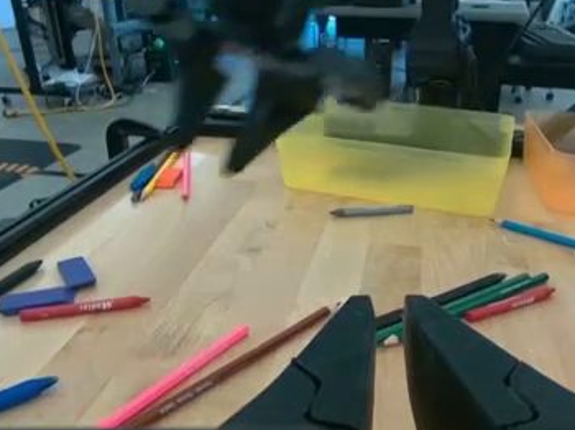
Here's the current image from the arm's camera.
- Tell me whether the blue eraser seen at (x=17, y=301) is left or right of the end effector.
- Easy: left.
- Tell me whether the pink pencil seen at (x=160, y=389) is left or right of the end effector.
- Easy: left.
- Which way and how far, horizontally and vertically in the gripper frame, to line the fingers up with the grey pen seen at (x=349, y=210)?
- The sideways and vertical offset from the gripper's axis to the grey pen seen at (x=349, y=210) is 0.3 centimetres to the left and 11.2 centimetres down.
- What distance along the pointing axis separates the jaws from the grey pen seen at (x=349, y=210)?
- 42.5 centimetres or so.
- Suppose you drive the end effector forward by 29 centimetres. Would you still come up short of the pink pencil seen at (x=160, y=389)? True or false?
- false
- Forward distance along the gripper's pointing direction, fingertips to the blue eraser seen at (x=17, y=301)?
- 25.1 centimetres or so.
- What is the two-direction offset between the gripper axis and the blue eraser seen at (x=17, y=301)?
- In the gripper's frame, pointing the fingers straight at the blue eraser seen at (x=17, y=301) calls for a shift of 25.0 centimetres to the left and 12.6 centimetres down.
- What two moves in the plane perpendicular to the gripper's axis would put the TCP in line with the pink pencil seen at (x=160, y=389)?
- It's 11.8 centimetres to the left and 14.1 centimetres down.
